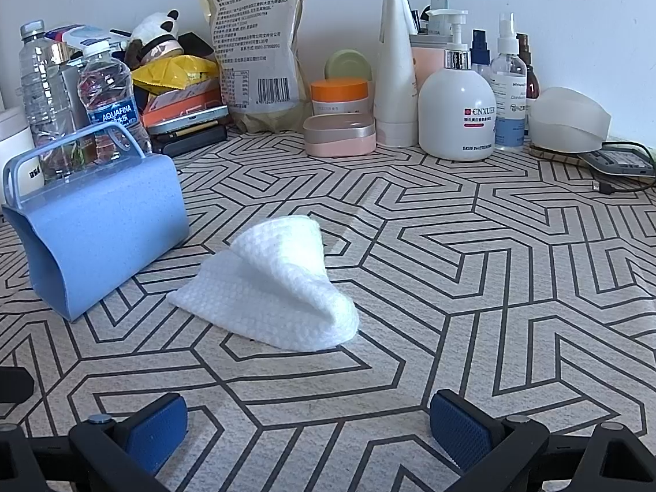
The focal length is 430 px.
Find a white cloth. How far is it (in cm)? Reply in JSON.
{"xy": [265, 289], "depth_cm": 20.4}
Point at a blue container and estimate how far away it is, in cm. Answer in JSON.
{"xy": [92, 229], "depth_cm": 22.1}
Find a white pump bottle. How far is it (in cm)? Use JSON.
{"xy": [455, 99], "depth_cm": 33.4}
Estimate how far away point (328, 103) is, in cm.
43.0
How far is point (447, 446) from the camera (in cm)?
12.6
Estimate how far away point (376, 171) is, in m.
0.355
